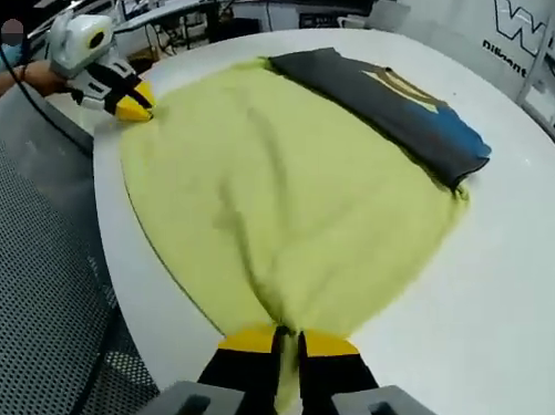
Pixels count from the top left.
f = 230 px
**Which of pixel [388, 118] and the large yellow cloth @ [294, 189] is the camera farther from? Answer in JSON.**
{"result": "pixel [388, 118]"}

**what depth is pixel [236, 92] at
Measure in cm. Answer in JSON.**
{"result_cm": 26.5}

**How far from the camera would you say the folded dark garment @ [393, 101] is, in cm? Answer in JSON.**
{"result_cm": 25.7}

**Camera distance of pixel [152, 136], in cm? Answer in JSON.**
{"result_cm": 22.0}

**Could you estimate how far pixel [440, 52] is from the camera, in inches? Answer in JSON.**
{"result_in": 26.9}

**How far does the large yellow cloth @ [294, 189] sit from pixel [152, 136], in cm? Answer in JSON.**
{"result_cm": 16.9}

